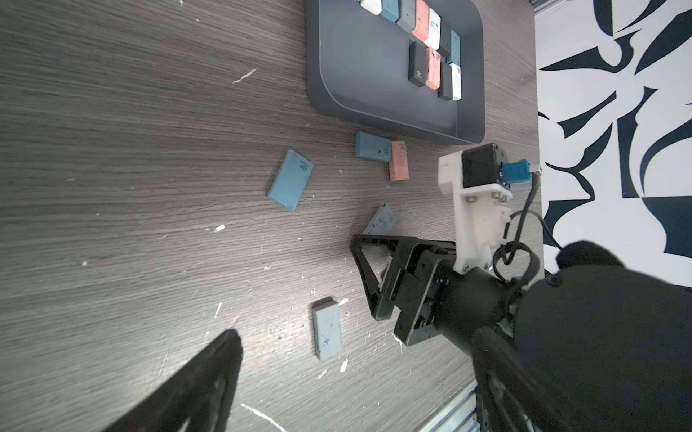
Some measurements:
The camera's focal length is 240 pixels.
Q: Using the blue eraser at (296, 167) as the anchor, which vertical direction in the image is the grey eraser at (325, 312)? Answer up or down.
A: down
Q: To reach the black eraser at (416, 50), which way would the blue eraser at (296, 167) need to slide across the image, right or left?
A: right
Q: With respect to the picture, does the blue eraser at (296, 167) head down or up to reach the black eraser at (416, 50)?
A: up
Q: Which way do we move the grey eraser at (325, 312) to line it up with the gripper, right or left in the photo?
A: right
